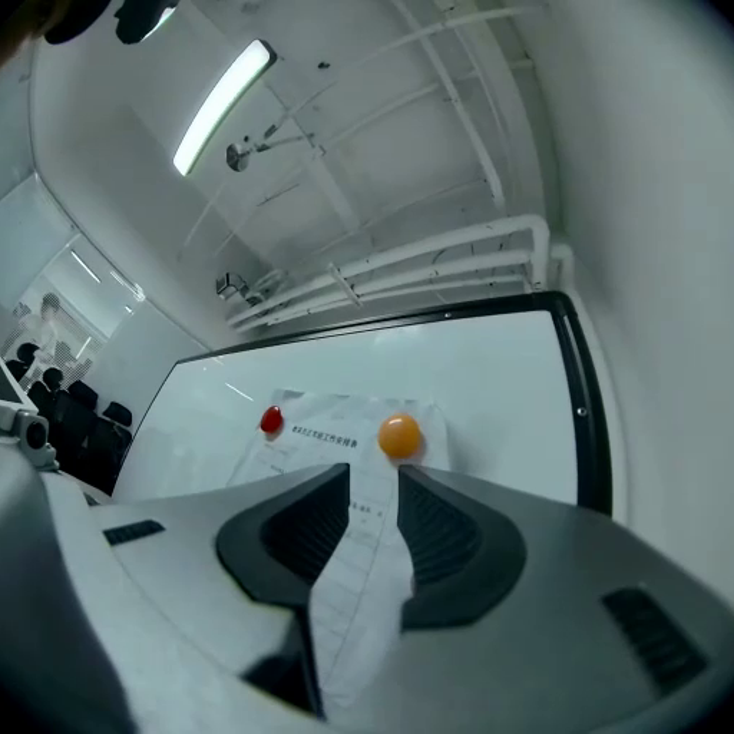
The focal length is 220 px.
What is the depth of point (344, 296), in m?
1.70
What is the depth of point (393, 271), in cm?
150.6
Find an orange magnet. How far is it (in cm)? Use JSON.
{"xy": [399, 437], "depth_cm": 13.5}
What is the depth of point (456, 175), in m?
1.34
